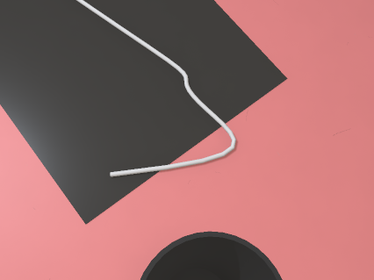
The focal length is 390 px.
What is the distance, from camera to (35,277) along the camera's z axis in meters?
0.305

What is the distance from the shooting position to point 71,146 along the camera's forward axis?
13.60 inches

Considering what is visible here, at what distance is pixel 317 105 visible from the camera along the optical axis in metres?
0.379

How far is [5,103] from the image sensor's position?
0.355 meters

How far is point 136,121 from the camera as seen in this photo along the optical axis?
0.358 m

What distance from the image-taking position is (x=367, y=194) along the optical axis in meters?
0.350

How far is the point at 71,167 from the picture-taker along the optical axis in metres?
0.338

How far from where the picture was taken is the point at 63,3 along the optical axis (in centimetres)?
39.9

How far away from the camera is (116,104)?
0.363 metres
